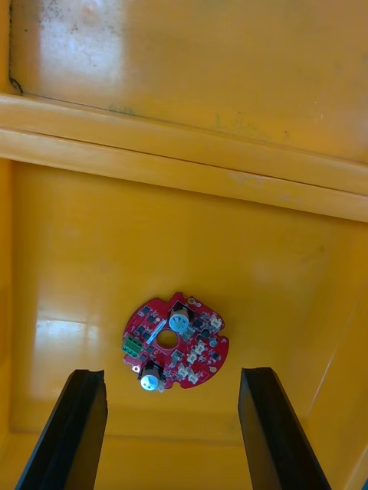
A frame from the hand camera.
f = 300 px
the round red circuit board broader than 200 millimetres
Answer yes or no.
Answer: no
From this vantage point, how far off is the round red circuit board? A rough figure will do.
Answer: 266 millimetres
